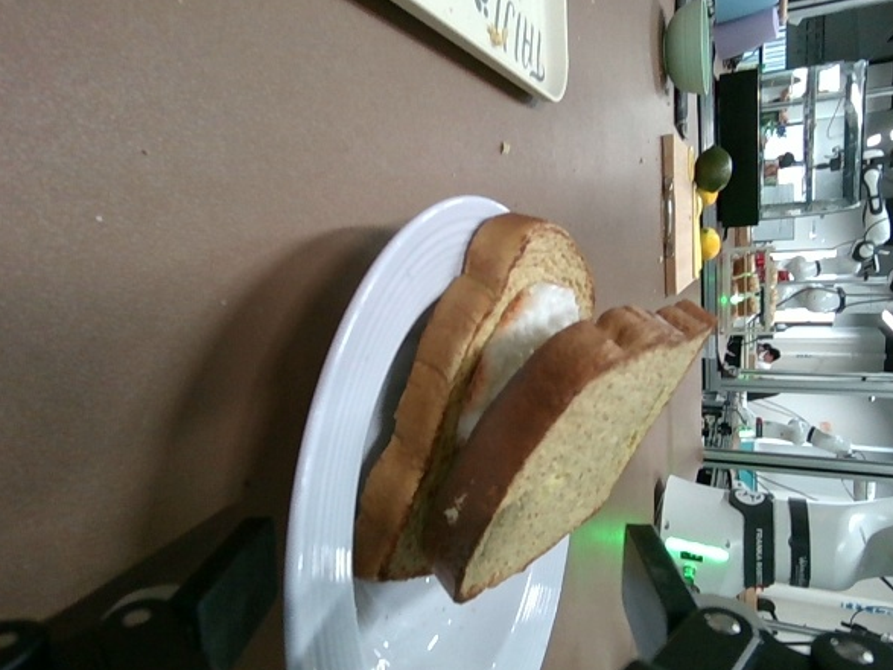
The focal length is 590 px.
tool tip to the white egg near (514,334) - 8 cm
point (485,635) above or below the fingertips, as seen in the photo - below
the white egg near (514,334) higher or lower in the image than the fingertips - higher
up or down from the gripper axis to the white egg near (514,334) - up
